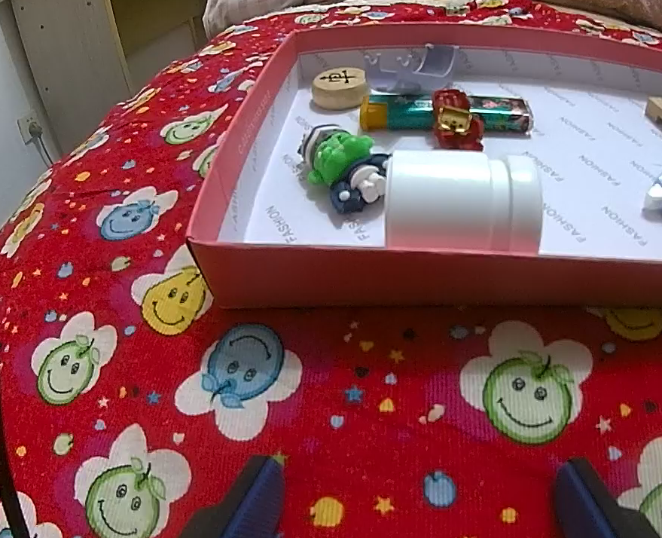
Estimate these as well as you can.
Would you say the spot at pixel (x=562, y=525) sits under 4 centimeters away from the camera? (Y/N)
N
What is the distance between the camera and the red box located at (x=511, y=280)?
12.0 centimeters
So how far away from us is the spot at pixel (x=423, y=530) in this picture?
10.0 centimeters
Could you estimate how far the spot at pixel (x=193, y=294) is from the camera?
16.3 centimeters
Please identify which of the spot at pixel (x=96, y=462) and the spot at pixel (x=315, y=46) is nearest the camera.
the spot at pixel (x=96, y=462)
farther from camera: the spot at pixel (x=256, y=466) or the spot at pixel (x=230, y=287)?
the spot at pixel (x=230, y=287)
